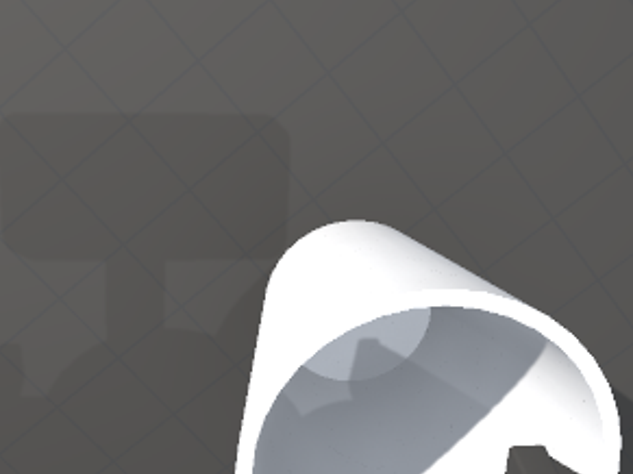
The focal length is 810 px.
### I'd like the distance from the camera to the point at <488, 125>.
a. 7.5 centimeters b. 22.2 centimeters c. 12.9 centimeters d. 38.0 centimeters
b

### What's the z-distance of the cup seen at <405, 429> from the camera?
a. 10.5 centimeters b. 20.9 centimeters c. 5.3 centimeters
b

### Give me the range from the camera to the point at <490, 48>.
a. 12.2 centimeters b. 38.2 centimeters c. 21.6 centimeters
c

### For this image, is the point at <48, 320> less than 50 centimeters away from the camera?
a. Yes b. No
a

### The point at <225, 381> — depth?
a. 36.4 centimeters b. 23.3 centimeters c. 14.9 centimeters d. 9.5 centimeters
b

